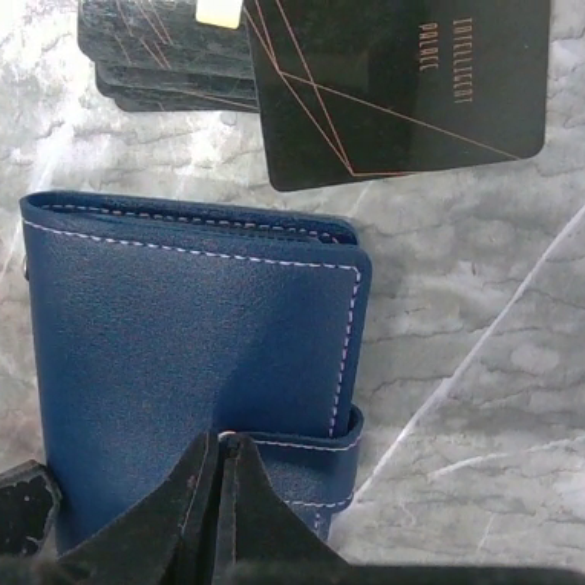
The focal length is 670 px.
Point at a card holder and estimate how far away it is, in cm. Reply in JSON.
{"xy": [198, 299], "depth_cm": 14.4}
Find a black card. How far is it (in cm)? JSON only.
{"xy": [401, 83], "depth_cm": 12.5}
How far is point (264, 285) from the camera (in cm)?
14.1
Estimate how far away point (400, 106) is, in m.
0.127
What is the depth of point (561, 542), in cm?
17.1
